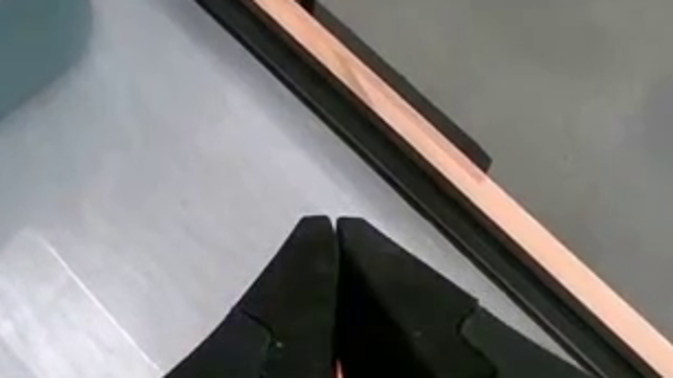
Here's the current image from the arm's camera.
Ranking the spot at <12, 73> and the spot at <568, 201> by depth, the farther comes out as the spot at <568, 201>.
The spot at <295, 174> has a depth from the camera of 411 millimetres.
Seen from the camera, the spot at <12, 91> lies at a depth of 369 millimetres.
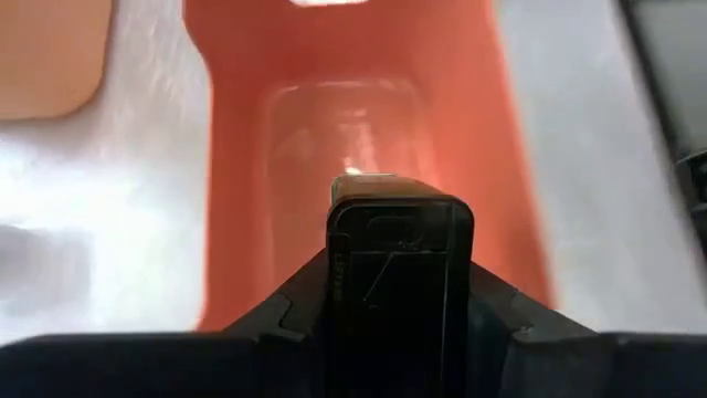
Ranking the spot at <171, 23> and the spot at <56, 48> by depth, the farther comes out as the spot at <171, 23>.
The spot at <384, 30> has a depth from the camera of 279 millimetres.
Seen from the camera, the spot at <51, 270> lies at a depth of 287 millimetres.
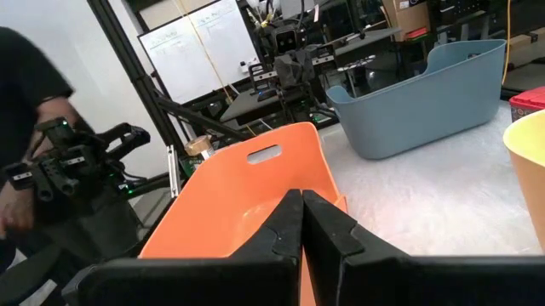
Ranking the spot at <186, 30> and the spot at <84, 52> by depth, the farther comes out as the spot at <186, 30>.
The spot at <180, 16> has a depth from the camera of 3384 millimetres.
Seen from the camera, the spot at <484, 172> lies at a depth of 357 millimetres.
